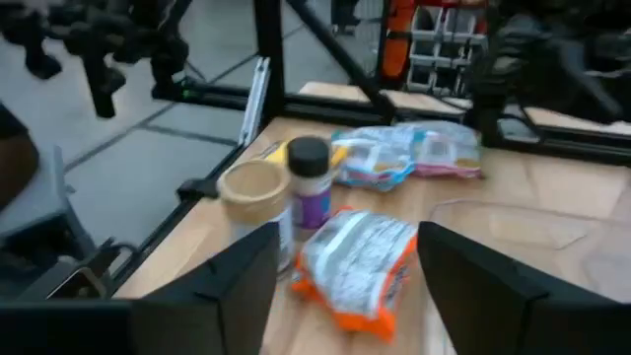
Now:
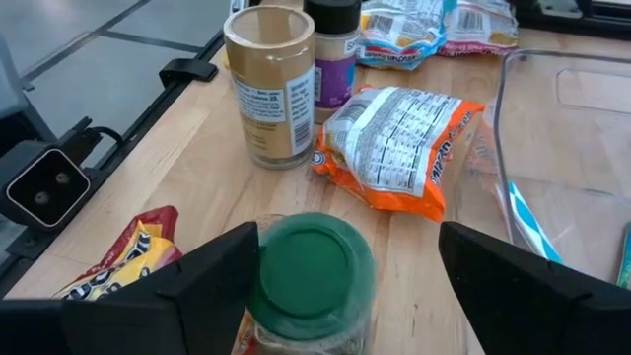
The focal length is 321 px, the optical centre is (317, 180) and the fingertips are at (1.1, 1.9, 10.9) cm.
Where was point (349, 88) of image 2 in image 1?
[326, 213]
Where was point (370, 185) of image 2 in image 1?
[332, 307]
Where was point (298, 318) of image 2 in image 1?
out of view
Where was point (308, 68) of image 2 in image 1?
[284, 209]
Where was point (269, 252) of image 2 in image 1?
out of view
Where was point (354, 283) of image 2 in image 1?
out of view
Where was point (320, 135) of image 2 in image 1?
[299, 255]
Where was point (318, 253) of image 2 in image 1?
out of view
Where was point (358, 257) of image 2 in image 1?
out of view
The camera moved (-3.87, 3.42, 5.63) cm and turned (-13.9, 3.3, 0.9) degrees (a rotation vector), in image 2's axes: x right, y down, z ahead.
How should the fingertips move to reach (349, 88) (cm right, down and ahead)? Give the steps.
Same point in image 1: (326, 213)
Lens distortion: small
With the camera's turn undone = (326, 213) rotated by (13.9, -3.3, -0.9) degrees = (307, 135)
Disparity in y = 135 - 88 = 47 px
Pixels from centre = 135 - 180 = -45 px
Depth = (focal length * move down - pixels from centre * move ahead) / disparity = (321 * 3.42 - (-45) * 5.63) / 47 = (1097.82 - (-253.35)) / 47 = 1351.17 / 47 = 28.7 cm
Right of the camera = (x - centre x) * depth / focal length = (349 - 317) * 28.7 / 321 = 2.9 cm
Down from the camera = (y - centre y) * depth / focal length = (88 - 180) * 28.7 / 321 = -8.2 cm
From the fingertips = (right, down, depth) - fingertips = (2.9, -8.2, 28.7) - (1.1, 1.9, 10.9) = (1.8, -10.1, 17.8) cm
Would the fingertips close on that exact spot? no
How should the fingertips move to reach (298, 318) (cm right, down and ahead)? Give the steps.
Same point in image 1: out of view, so can't triangulate
Depth: about 9.5 cm
Right of the camera = (x - centre x) * depth / focal length = (298 - 317) * 9.5 / 321 = -0.6 cm
Down from the camera = (y - centre y) * depth / focal length = (318 - 180) * 9.5 / 321 = 4.1 cm
From the fingertips = (right, down, depth) - fingertips = (-0.6, 4.1, 9.5) - (1.1, 1.9, 10.9) = (-1.7, 2.2, -1.4) cm
Would the fingertips close on that exact spot? maybe
